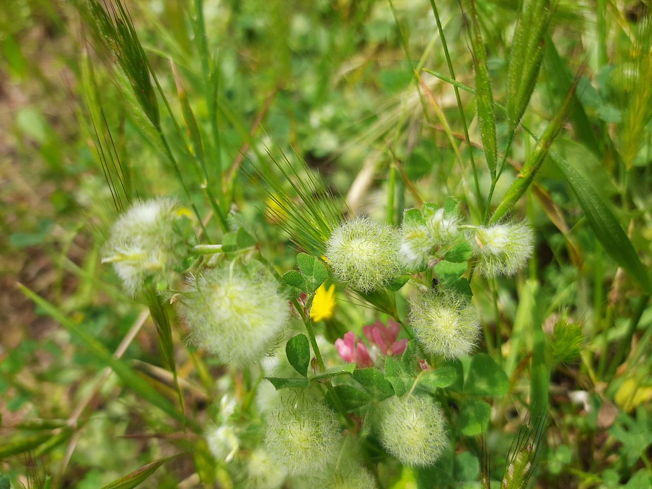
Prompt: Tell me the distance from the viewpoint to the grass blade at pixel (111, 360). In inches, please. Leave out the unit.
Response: 4.0

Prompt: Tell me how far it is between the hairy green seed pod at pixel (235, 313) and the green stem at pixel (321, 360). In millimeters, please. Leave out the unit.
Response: 16

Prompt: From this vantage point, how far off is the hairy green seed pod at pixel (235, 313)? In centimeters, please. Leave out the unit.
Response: 7.3

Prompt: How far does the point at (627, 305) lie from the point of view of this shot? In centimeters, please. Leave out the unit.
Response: 12.7

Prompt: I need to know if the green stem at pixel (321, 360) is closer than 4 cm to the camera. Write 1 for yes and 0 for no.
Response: 0

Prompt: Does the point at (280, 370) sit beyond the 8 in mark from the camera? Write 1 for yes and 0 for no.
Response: 0

